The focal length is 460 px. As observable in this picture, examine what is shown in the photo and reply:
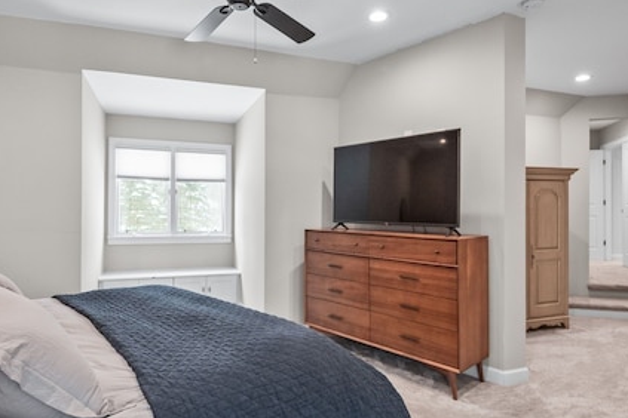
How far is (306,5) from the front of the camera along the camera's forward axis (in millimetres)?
3190

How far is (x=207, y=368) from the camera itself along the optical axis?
1.39 metres

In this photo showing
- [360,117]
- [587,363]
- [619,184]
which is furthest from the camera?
[619,184]

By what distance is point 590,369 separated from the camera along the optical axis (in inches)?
141

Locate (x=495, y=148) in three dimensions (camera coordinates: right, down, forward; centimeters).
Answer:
(130, -43, 334)

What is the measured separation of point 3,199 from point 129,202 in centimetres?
181

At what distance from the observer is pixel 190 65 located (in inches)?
154

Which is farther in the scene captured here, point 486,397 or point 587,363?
point 587,363

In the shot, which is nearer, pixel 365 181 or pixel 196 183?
pixel 365 181

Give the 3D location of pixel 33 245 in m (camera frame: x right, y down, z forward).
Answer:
(-2.16, 0.28, 3.50)

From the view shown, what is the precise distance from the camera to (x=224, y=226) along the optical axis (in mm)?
5579

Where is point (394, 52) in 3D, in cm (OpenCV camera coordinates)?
(71, -141, 413)

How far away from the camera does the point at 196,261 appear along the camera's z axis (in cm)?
542

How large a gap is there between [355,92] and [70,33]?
2509 millimetres

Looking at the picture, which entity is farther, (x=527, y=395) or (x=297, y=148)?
(x=297, y=148)

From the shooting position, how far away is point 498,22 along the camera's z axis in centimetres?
331

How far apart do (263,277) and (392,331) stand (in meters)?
1.50

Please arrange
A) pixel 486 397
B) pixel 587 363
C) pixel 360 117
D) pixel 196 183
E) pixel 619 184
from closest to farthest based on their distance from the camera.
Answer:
1. pixel 486 397
2. pixel 587 363
3. pixel 360 117
4. pixel 196 183
5. pixel 619 184

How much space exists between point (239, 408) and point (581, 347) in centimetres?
389

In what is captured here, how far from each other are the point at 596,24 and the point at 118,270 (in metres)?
5.06

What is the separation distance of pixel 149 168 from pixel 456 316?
3795 mm

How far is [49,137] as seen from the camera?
356 cm

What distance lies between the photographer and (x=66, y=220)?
3609mm
